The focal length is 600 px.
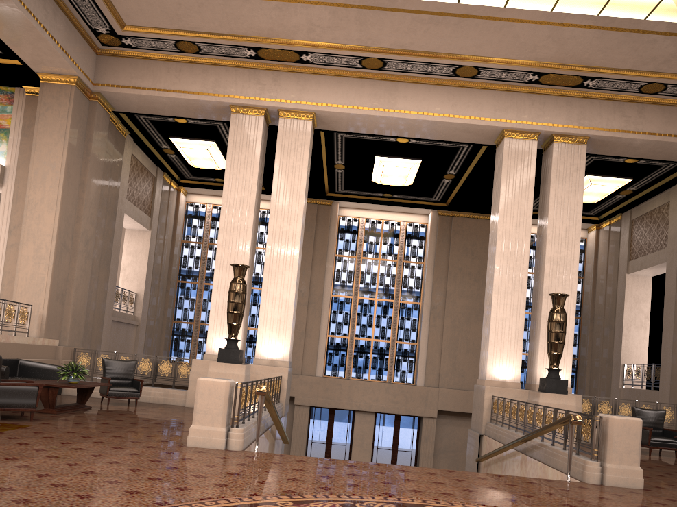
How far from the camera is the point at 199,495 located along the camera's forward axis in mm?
4502

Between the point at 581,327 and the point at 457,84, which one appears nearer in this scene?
the point at 457,84

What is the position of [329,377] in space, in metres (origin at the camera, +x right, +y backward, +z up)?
(-0.28, -18.40, -3.85)

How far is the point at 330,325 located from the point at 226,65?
9238mm

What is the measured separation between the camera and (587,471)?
682 cm

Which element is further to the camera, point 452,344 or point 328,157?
point 452,344

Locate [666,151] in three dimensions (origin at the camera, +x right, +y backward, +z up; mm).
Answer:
(7067, -13371, 2185)

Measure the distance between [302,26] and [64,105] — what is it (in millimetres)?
5001

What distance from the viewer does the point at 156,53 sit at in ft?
43.3

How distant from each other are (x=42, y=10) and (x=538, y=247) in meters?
10.5

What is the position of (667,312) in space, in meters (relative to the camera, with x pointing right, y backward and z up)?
(8.11, -14.81, -1.45)

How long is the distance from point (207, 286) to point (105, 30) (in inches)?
363

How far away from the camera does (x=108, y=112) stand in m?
13.8

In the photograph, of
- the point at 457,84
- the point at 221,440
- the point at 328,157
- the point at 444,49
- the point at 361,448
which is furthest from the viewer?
the point at 361,448

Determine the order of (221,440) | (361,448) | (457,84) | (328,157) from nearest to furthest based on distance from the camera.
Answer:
(221,440) → (457,84) → (328,157) → (361,448)

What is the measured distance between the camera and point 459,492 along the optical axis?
18.2ft

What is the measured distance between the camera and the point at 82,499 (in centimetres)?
407

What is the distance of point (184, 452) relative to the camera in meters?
6.38

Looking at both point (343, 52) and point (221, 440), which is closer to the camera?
point (221, 440)

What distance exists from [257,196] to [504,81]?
5.64 meters

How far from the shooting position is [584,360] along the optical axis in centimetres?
1899

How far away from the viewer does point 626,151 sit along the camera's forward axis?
13.6 meters

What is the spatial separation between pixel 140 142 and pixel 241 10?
5905 mm
